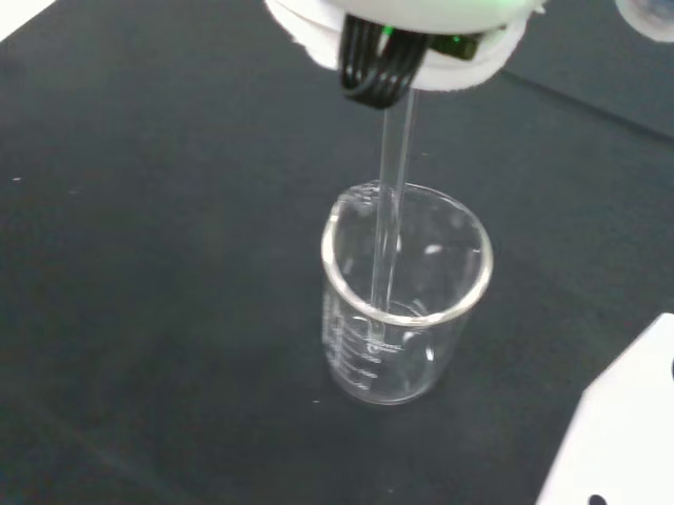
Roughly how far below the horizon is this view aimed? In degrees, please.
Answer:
57
